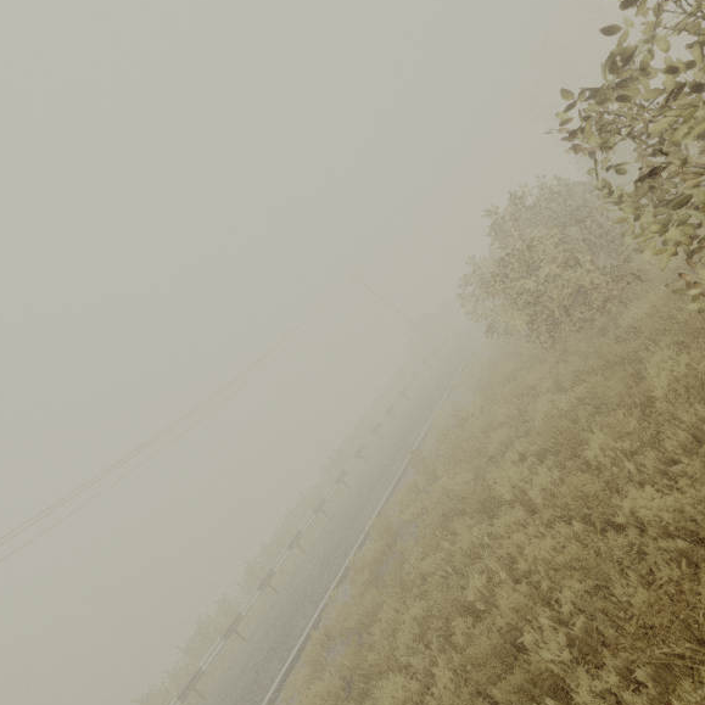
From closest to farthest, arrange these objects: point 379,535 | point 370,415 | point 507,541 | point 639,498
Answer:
point 639,498 < point 507,541 < point 379,535 < point 370,415

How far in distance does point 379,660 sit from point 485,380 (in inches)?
372

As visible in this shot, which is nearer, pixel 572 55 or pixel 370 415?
pixel 370 415

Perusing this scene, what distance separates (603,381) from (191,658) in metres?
20.3

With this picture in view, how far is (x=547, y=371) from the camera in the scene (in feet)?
28.7

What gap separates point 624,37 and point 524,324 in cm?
603

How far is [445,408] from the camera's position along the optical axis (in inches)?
629

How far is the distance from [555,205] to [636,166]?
9.42 m

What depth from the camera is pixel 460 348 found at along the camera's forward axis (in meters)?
22.9

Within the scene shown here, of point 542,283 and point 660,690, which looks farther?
point 542,283

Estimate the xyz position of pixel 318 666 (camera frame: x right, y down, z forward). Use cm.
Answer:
(-67, 618, 785)

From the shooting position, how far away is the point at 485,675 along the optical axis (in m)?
4.24

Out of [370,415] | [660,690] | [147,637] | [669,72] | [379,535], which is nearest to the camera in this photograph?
[660,690]

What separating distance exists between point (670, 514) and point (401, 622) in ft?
14.5

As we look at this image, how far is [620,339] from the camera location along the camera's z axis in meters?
7.56

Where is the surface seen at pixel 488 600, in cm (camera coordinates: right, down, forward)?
(186, 338, 539)

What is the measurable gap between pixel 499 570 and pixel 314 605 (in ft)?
24.7

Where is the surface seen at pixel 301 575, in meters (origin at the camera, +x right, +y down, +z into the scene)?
(-1.90, 8.28, 14.75)

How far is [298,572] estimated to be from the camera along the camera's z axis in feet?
51.0

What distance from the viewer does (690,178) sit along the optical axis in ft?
9.85

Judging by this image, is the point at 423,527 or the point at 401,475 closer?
the point at 423,527
